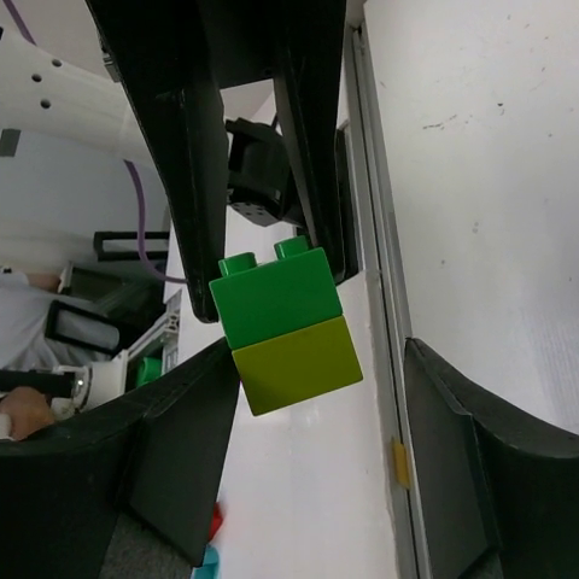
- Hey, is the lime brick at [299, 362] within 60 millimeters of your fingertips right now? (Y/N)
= Y.
